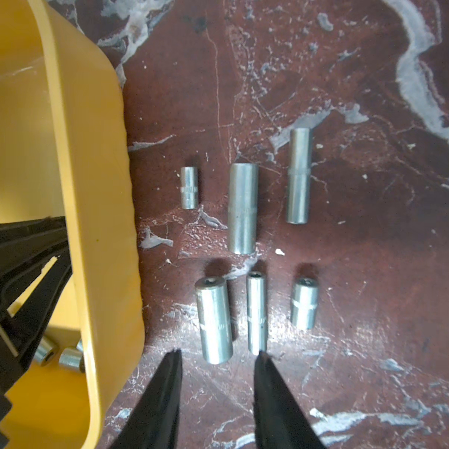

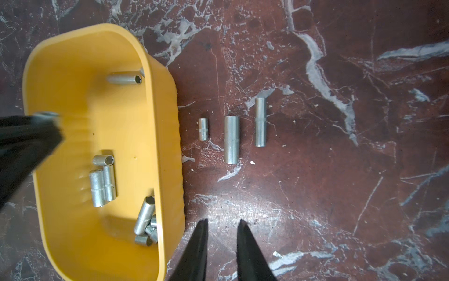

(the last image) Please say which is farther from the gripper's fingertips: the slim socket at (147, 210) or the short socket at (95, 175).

The short socket

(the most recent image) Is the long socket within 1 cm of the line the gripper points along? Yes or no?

No

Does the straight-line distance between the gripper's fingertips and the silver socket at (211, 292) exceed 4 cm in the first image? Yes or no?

Yes

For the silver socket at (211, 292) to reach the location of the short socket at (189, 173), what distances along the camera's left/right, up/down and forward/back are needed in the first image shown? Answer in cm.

1.4 cm to the left, 6.7 cm up, 0.2 cm forward

